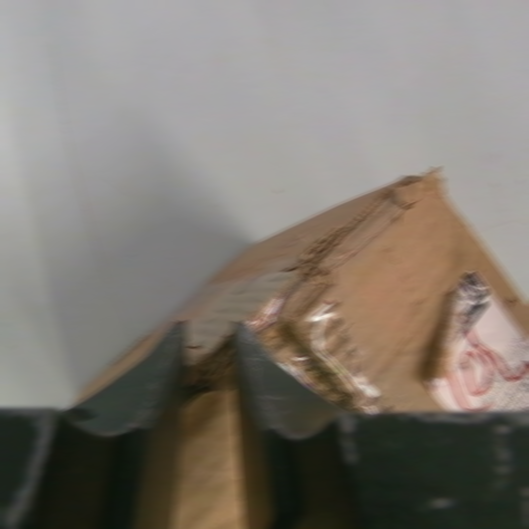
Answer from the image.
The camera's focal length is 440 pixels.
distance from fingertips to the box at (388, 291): 73 millimetres
